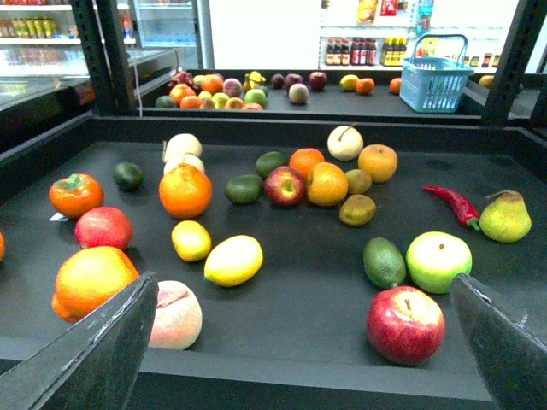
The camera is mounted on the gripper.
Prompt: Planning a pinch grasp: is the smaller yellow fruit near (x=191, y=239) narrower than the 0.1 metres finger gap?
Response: Yes

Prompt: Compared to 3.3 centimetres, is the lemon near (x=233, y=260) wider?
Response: Yes

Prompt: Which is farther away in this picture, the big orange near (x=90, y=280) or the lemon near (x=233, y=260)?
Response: The lemon

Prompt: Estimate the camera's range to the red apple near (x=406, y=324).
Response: 357 millimetres

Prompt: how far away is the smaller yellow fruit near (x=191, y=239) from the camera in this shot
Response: 539 millimetres

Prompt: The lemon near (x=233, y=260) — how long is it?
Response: 95 millimetres

